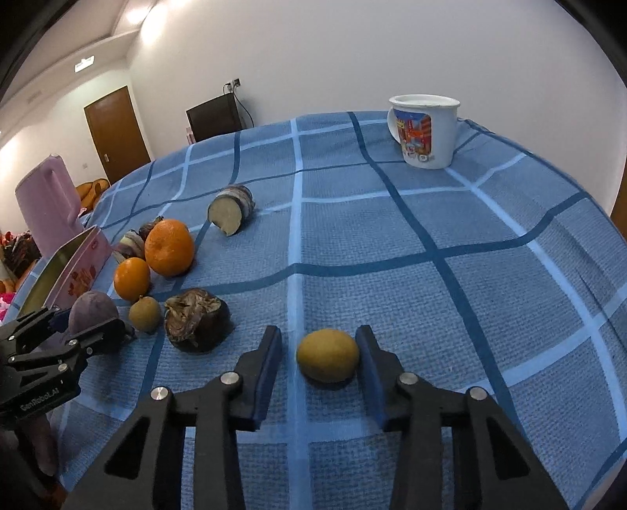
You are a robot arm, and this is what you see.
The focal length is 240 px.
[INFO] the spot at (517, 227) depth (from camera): 6.7 inches
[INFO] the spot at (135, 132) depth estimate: 108.3 inches
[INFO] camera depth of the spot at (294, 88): 47.5 inches
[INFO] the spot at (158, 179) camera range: 14.8 inches
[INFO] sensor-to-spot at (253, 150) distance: 14.4 inches
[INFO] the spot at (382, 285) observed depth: 6.1 inches
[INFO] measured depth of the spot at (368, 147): 13.6 inches
